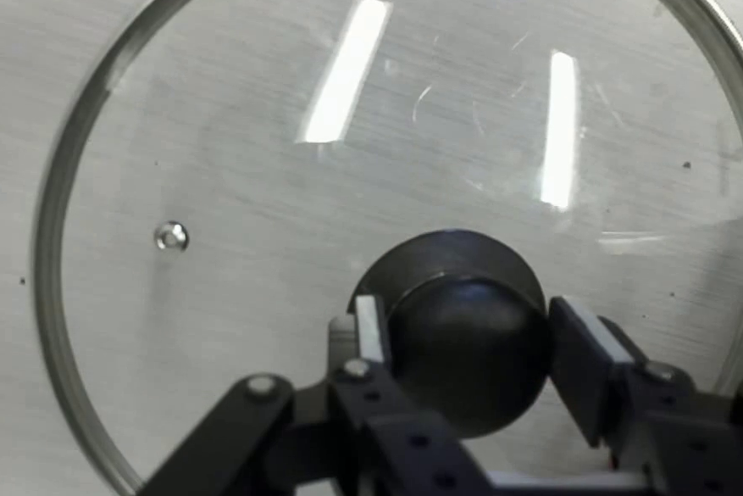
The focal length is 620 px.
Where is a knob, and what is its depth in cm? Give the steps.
Position in the image: (474, 373)
Endpoints: (420, 235), (510, 424)
Size in pixels = sqrt((510 - 420)**2 + (424 - 235)**2) = 209 px
Physical size ~ 5.6 cm
Depth = focal length * physical size / size in pixels = 620 * 5.6 / 209 = 16.6 cm
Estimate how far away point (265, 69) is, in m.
0.298
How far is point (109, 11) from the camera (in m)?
0.286
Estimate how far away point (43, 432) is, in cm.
35.8
